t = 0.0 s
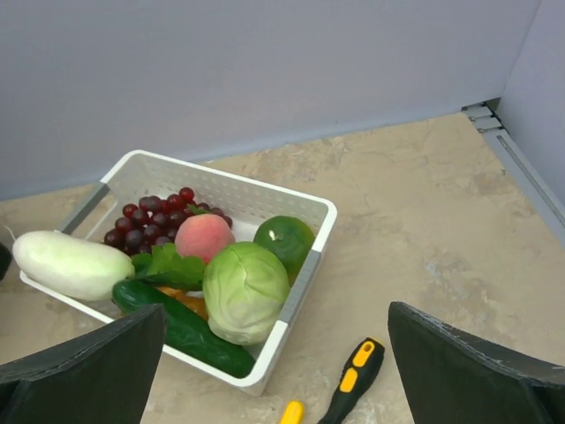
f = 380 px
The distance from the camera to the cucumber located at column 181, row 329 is 354 mm.
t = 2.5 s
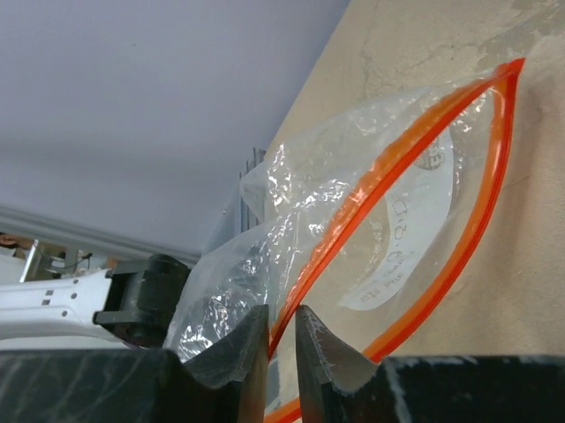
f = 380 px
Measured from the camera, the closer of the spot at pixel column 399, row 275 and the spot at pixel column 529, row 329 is the spot at pixel column 529, row 329.
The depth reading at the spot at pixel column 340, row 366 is 79 mm.
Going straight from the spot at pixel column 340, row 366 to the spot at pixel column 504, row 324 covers 130 mm.
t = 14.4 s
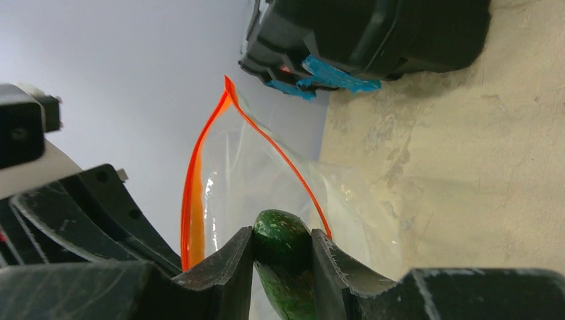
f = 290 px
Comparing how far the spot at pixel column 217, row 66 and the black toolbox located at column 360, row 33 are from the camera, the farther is the spot at pixel column 217, row 66.
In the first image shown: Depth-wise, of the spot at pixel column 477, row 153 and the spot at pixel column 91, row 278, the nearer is the spot at pixel column 91, row 278.
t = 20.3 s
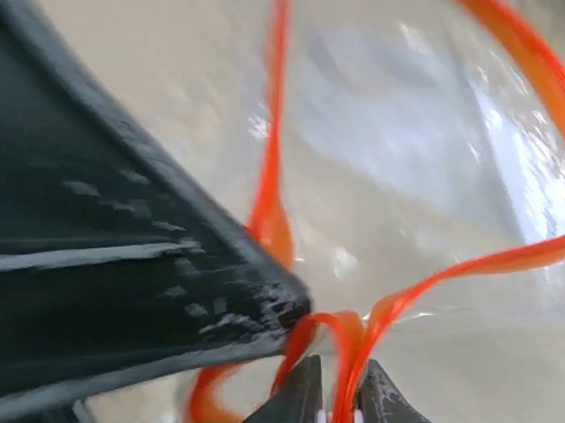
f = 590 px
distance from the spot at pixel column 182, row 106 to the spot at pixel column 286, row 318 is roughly 313 mm
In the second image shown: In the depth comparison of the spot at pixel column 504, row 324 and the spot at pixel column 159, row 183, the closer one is the spot at pixel column 504, row 324.
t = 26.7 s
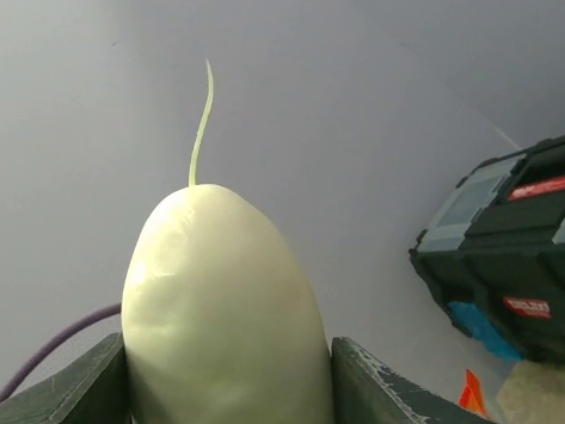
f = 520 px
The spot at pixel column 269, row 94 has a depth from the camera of 727 mm.
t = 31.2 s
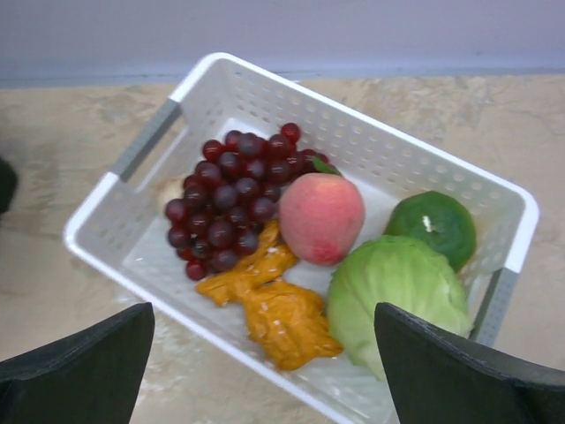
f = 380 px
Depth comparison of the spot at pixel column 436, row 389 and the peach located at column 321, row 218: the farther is the peach located at column 321, row 218.
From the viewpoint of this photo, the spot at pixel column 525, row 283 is 348 mm away.
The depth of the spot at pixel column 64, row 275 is 344 mm.
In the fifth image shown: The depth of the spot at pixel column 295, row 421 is 123 mm.
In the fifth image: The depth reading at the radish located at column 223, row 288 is 122 mm.
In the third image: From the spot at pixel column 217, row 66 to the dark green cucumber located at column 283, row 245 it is 562 mm.
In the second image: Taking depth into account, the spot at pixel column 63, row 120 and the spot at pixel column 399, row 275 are 550 mm apart.
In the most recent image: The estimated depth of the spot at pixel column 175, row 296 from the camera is 335 mm.
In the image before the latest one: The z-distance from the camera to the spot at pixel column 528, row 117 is 749 mm.
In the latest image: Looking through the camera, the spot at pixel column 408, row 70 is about 442 mm away.
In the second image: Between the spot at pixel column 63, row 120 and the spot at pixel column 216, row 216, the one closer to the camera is the spot at pixel column 63, row 120.
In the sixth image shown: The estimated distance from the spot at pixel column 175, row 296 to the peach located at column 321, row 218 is 148 mm.
